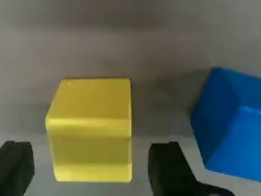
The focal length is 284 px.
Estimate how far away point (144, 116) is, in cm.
21.2
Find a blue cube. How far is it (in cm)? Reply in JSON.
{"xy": [251, 127], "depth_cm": 15.3}
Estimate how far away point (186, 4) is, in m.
0.17
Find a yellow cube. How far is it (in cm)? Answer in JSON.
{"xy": [93, 131], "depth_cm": 15.6}
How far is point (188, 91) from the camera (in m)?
0.20
